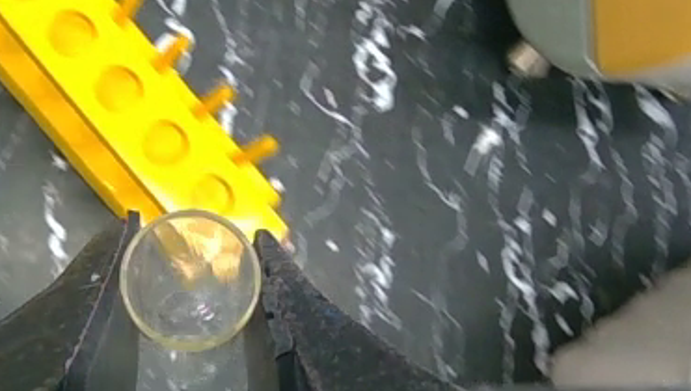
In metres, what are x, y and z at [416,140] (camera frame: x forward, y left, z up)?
(0.515, -0.042, 0.035)

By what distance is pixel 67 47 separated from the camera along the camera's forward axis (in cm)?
33.7

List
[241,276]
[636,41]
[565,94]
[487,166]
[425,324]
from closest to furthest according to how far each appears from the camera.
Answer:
[241,276], [636,41], [425,324], [487,166], [565,94]

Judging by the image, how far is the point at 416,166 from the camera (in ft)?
1.683

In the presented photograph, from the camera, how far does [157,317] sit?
122 mm

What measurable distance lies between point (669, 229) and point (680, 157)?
5.3 centimetres

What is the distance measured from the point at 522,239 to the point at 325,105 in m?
0.156

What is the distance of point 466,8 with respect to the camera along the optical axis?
54.4cm

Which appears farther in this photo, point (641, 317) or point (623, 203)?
point (623, 203)

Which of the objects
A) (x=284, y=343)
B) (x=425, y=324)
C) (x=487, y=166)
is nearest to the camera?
(x=284, y=343)

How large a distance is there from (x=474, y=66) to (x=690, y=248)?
20.1 cm

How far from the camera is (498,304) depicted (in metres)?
0.526

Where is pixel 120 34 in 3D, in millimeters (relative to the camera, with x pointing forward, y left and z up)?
(347, 101, 72)

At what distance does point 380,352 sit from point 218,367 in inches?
14.40

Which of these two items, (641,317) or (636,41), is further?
(641,317)

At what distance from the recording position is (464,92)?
53.5cm

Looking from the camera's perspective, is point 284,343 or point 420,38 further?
point 420,38

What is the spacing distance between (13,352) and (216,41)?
395 mm

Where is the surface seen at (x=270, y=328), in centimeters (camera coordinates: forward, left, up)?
(10.3, 1.0, -1.7)

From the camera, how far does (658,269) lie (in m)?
0.586

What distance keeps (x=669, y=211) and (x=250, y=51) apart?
0.315m

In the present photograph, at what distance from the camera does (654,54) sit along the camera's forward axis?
0.427 meters

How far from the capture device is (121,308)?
112 millimetres
